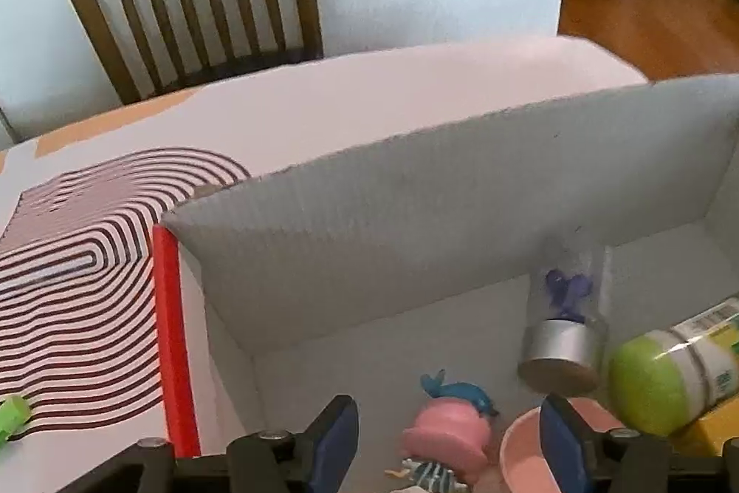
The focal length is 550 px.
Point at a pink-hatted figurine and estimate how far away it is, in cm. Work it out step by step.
Position in the image: (445, 445)
Opposite edges: (401, 445), (480, 473)
Apparent size = √((480 − 401)² + (473 − 445)²) = 84 px
Real size ≈ 3.4 cm
Depth = focal length × real size / apparent size = 550 × 3.4 / 84 = 22.3 cm
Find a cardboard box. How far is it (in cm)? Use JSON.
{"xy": [359, 271], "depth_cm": 24.6}
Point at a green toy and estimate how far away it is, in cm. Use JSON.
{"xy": [14, 411], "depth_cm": 22.9}
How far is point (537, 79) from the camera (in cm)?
39.6
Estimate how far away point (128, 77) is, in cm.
90.3
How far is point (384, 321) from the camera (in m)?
0.279
